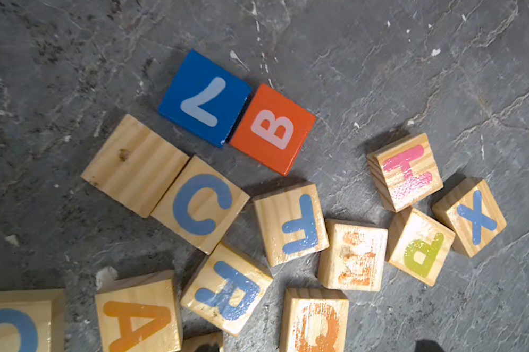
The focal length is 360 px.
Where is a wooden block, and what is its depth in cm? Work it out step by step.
Position in the image: (401, 165)
Edges: (376, 186), (434, 159)
Size in the image = sqrt((434 - 376)^2 + (186 - 159)^2) = 64 px
Physical size: about 3.2 cm
Depth = focal length * physical size / size in the image = 360 * 3.2 / 64 = 18.0 cm
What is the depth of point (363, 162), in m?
0.19
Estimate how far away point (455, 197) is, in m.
0.19
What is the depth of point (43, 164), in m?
0.15
